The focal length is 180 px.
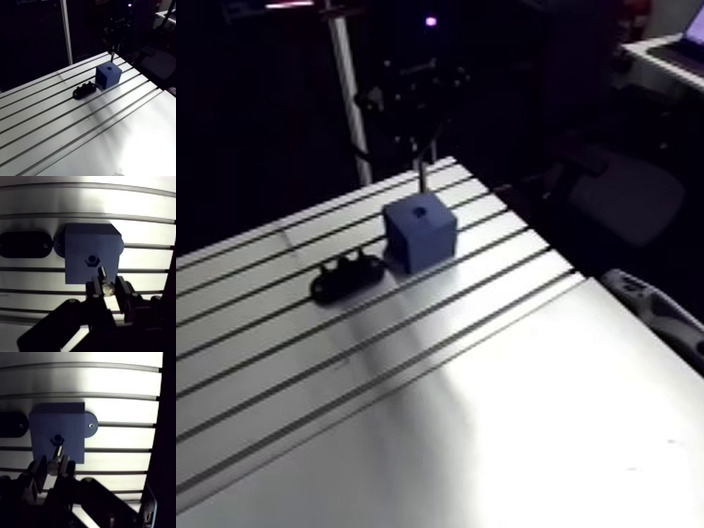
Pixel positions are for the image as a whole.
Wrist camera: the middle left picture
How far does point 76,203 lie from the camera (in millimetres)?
276

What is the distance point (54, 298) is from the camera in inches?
13.77

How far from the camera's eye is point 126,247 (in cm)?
31.8

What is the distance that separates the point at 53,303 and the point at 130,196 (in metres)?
0.250

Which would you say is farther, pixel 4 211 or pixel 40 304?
pixel 40 304

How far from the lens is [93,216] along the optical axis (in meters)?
0.293

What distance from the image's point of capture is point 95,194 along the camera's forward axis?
10.70 inches

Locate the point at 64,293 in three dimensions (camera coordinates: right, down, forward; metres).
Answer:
(-0.046, 0.058, 0.350)

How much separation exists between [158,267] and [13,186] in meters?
0.303

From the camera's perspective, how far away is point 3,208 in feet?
0.882

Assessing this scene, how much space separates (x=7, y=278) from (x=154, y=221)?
0.296m

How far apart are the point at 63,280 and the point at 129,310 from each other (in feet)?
0.719

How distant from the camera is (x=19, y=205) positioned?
270 millimetres

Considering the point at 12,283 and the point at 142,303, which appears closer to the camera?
the point at 142,303

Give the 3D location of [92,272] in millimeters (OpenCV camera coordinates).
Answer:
(7, 11, 250)

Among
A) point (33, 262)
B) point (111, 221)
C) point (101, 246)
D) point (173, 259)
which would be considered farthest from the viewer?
point (173, 259)

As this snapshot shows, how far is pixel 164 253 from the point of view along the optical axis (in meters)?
0.323
